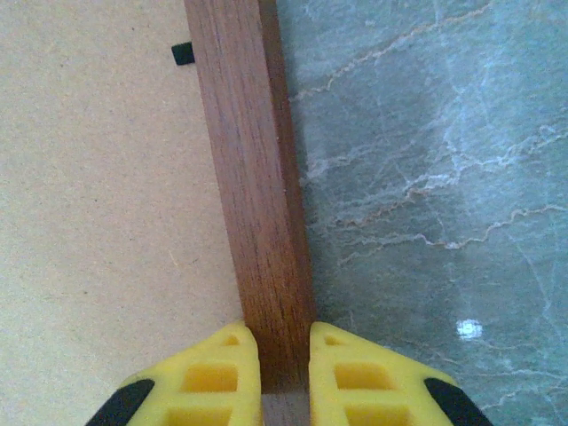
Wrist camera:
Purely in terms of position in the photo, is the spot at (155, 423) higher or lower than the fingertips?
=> lower
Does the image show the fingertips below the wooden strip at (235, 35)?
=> yes
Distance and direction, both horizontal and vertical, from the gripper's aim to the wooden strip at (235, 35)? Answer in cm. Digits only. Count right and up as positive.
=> -1, +7
